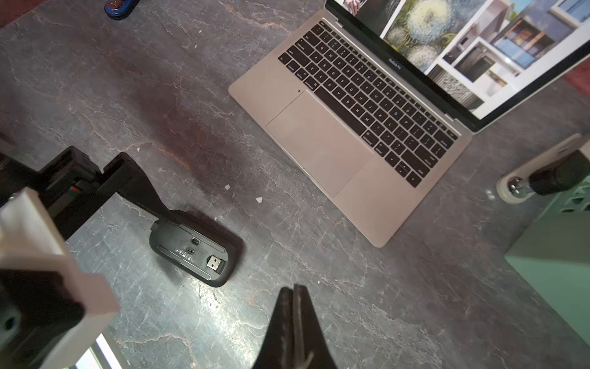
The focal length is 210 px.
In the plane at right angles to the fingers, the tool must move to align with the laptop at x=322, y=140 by 42 mm to the right and 2 mm up.
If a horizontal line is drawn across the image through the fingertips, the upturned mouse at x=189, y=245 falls above it.
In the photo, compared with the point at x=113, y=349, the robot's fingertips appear higher.
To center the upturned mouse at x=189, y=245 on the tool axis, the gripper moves 126 mm to the left and 89 mm down.
